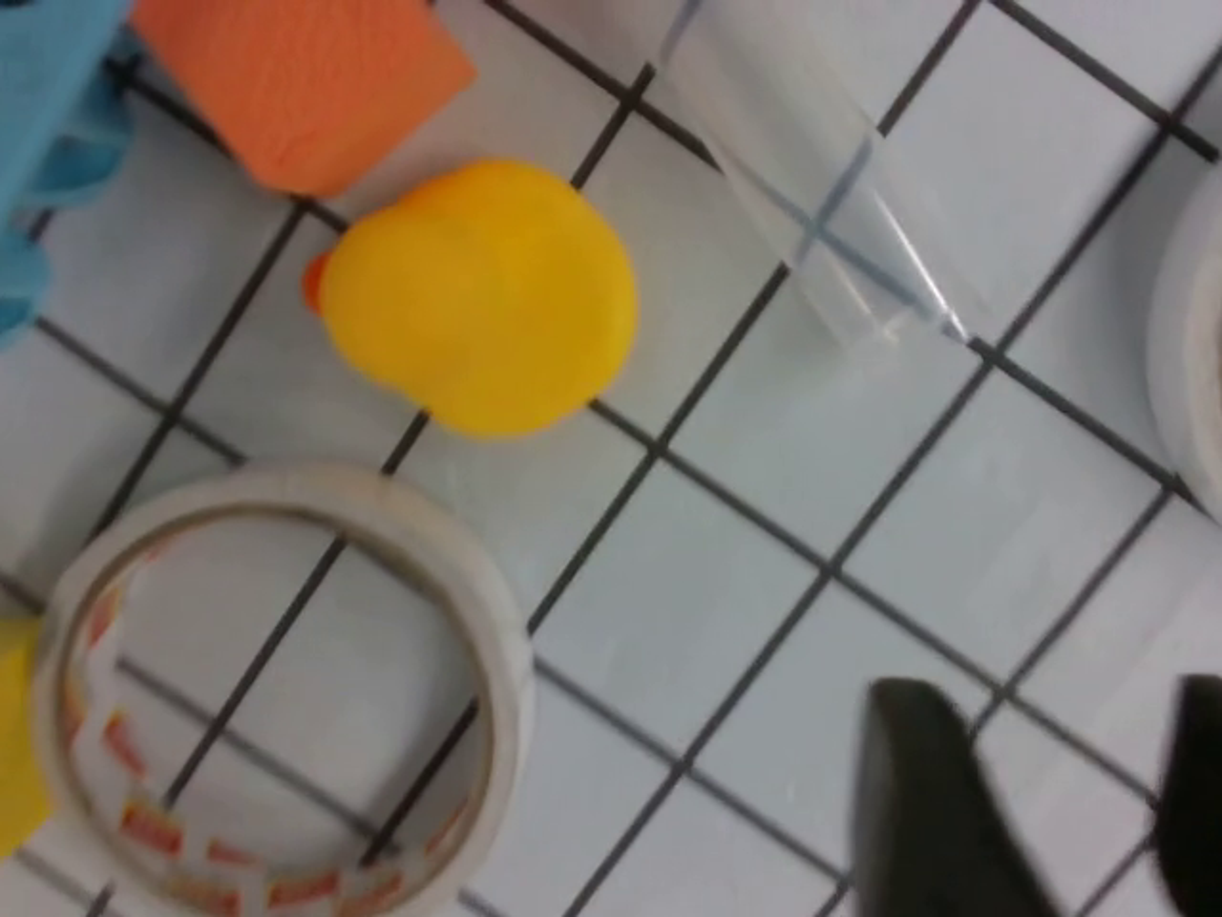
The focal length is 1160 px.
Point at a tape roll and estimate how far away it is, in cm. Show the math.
Location: (172, 864)
Endpoints: (33, 691), (531, 691)
Size in the image = 531 - 33 = 498 px
True size ≈ 9.2 cm
Distance from the camera = focal length · true size / size in the image = 1160 · 9.2 / 498 = 21.4 cm
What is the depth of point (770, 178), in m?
0.219
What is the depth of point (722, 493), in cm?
22.5
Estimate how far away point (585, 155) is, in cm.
22.1
